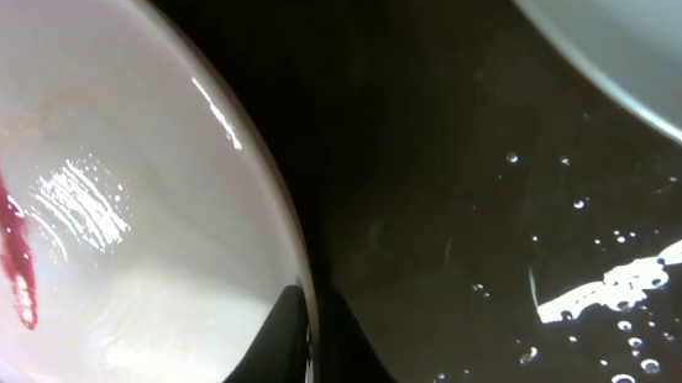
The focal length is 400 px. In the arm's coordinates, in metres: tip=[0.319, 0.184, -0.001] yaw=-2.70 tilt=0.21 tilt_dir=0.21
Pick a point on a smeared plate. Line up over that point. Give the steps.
Smeared plate: pixel (79, 209)
Going straight down, the gripper lands at: (315, 288)
Offset right in the picture: about -0.063 m
Offset up in the picture: about 0.016 m
Picture right, in the arm's axes = (cos(yaw), sin(yaw)) = (cos(-2.70), sin(-2.70)) = (-0.904, -0.427)
Picture up, in the arm's axes = (-sin(yaw), cos(yaw)) = (0.427, -0.904)
Move = offset right * picture right + offset up * picture up = -0.063 * (-0.904, -0.427) + 0.016 * (0.427, -0.904) = (0.064, 0.012) m
New position = tip + move = (0.319, 0.184) + (0.064, 0.012) = (0.383, 0.196) m
Distance to move = sqrt(0.064^2 + 0.012^2) = 0.065 m
Lined up before moving (within 0.02 m)? 0.065 >= 0.02, so no
